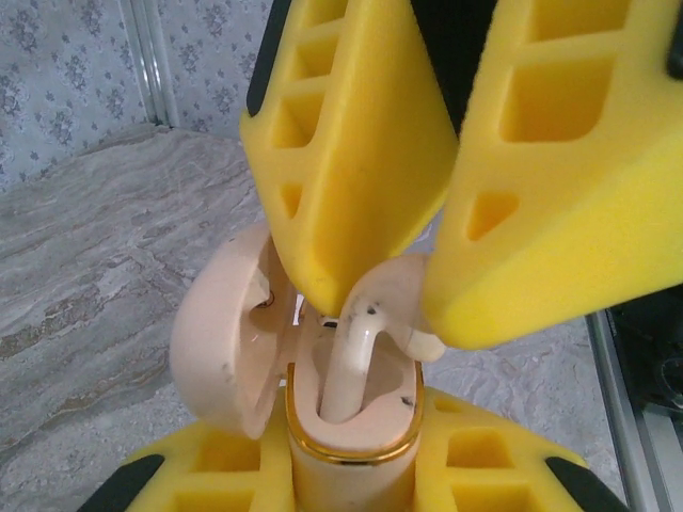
Going by depth from the camera, is the lid @ [220, 332] the nearer one relative to point [137, 50]?
A: Yes
B: No
-> A
The pale whitish-beige earbud @ [356, 347] is less than 5 inches from camera, true?
A: Yes
B: No
-> A
what is distance of the charging case @ [352, 449] to the camera
A: 4.7 inches
B: 1.6 inches
C: 2.2 inches
D: 3.3 inches
-> C
Need depth of point [479, 33] from the camera.
A: 39.7 inches
B: 8.5 inches
C: 18.4 inches
D: 4.0 inches
-> D
Does point [233, 345] appear deeper in the image than point [574, 326]?
A: Yes
B: No
-> B
camera to point [363, 15] distance pls
A: 1.3 inches
B: 5.4 inches
C: 11.0 inches
D: 2.6 inches
-> D
